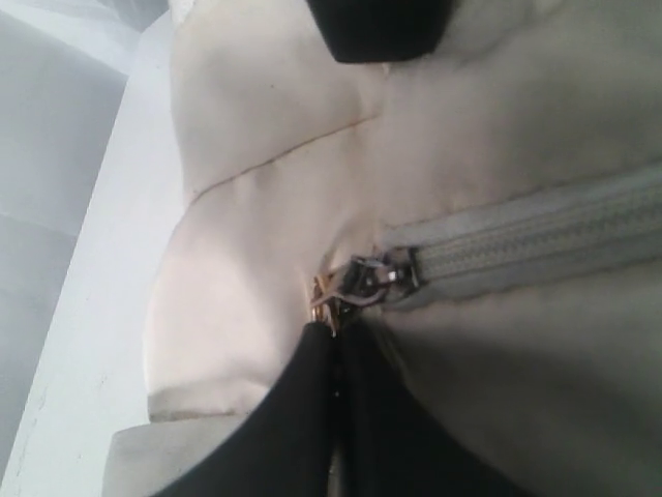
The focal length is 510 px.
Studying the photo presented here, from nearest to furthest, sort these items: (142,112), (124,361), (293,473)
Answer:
1. (293,473)
2. (124,361)
3. (142,112)

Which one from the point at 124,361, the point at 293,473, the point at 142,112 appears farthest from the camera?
the point at 142,112

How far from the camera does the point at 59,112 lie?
590 millimetres

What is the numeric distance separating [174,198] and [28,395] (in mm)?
240

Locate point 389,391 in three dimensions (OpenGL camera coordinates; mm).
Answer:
(10, -28, -86)

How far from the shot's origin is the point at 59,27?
61.8cm

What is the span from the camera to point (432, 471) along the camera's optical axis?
6.4cm

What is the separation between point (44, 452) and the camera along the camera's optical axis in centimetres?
37.6

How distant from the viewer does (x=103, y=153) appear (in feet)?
2.00

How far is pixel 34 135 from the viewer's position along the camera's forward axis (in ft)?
1.84

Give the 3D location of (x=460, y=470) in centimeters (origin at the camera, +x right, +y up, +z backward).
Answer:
(1.6, -3.1, -6.4)

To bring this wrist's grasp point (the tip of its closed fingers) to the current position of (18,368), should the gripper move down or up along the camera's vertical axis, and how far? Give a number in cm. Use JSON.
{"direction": "down", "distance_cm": 10.3}

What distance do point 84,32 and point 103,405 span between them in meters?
0.49

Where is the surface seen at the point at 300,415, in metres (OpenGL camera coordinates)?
(-0.004, -0.029, -0.079)

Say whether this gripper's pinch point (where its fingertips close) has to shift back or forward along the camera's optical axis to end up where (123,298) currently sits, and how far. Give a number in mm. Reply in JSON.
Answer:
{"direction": "forward", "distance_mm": 257}

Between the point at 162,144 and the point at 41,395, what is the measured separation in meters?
0.23

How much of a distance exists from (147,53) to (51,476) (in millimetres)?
455

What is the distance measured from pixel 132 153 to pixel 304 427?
46.6cm

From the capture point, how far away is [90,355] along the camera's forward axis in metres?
0.38

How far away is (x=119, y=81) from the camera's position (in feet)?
2.17

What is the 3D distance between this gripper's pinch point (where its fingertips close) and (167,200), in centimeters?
29.5

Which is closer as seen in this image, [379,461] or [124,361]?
[379,461]

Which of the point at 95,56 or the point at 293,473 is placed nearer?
the point at 293,473

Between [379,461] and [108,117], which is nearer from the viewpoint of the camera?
[379,461]

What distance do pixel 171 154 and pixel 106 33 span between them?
1.106ft

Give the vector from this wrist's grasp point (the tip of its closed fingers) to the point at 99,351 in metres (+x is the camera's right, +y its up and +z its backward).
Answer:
(-0.168, -0.059, -0.252)

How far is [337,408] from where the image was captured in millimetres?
102
